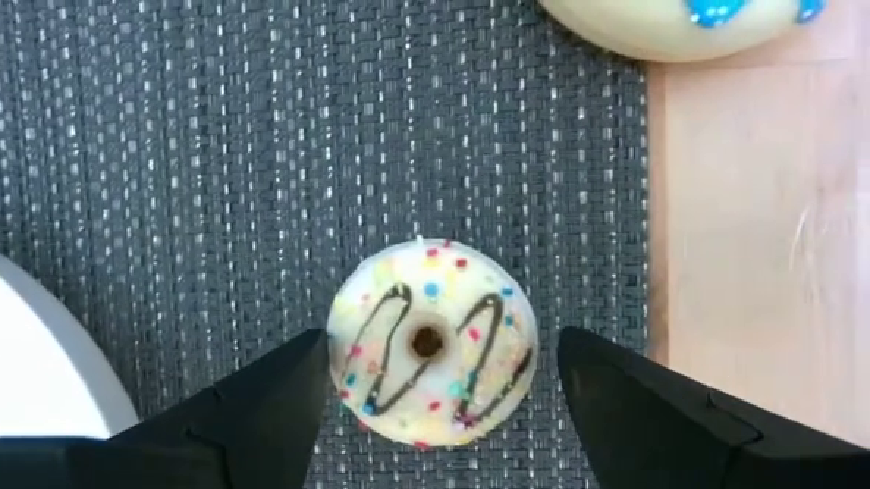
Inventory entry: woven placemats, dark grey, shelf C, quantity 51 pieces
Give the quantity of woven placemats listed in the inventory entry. The listed quantity is 51 pieces.
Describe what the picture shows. A pale donut-shaped item with colourful sprinkles and dark drizzle lies on a dark woven mat between two black gripper fingers, with part of a white object at the left and a cream item with blue markings at the top right, near a light wooden surface.
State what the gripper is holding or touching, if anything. A donut-shaped item sits between the gripper's fingers, but it isn't clear that it is being gripped.
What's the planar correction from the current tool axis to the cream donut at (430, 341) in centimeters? left: 0.4 / up: 0.5
